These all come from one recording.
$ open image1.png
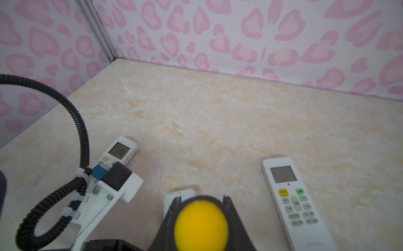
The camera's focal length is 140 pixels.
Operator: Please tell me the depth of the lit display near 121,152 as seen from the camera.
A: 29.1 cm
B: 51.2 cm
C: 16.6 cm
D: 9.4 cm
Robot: A: 29.1 cm
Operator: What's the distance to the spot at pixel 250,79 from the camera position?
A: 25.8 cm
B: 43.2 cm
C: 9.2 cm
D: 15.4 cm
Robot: B: 43.2 cm
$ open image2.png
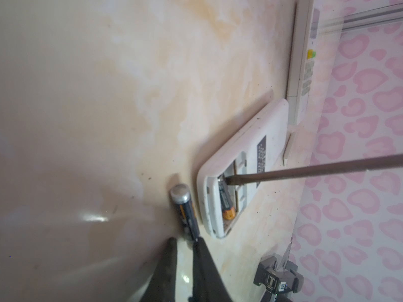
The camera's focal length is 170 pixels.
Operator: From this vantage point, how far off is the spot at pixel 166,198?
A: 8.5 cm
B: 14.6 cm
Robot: A: 8.5 cm
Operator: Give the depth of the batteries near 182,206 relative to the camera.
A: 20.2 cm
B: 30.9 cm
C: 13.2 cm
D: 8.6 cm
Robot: D: 8.6 cm
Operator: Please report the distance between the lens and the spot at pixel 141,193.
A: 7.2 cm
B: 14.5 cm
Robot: A: 7.2 cm
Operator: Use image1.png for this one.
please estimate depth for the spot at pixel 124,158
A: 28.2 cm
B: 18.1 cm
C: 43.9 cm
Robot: A: 28.2 cm
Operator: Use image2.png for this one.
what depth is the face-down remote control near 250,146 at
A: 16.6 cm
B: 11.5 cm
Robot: B: 11.5 cm
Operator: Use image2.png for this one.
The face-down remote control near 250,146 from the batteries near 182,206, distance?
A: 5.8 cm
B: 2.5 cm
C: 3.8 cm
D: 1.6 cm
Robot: A: 5.8 cm
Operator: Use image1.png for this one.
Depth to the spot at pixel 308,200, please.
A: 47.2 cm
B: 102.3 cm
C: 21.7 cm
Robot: C: 21.7 cm
